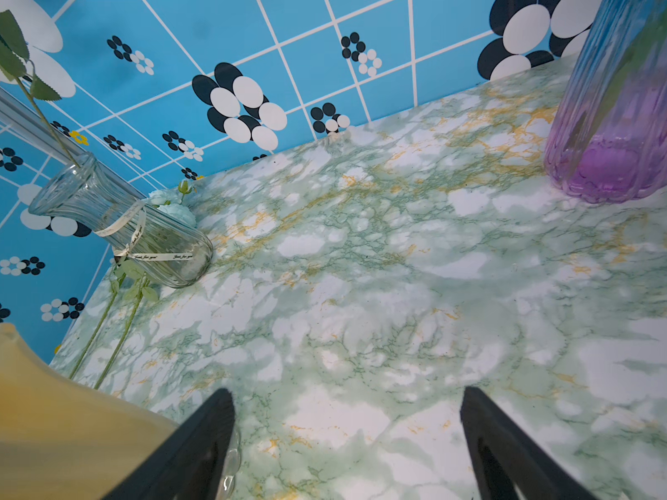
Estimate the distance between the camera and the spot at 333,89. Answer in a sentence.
In camera coordinates, the spot at 333,89 has a depth of 0.49 metres.
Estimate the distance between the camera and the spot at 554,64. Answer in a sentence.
In camera coordinates, the spot at 554,64 has a depth of 0.41 metres.
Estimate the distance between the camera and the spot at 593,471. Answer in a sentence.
In camera coordinates, the spot at 593,471 has a depth of 0.19 metres.
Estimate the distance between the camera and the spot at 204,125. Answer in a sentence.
In camera coordinates, the spot at 204,125 has a depth of 0.58 metres.
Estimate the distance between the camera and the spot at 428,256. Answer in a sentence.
In camera coordinates, the spot at 428,256 has a depth of 0.33 metres.
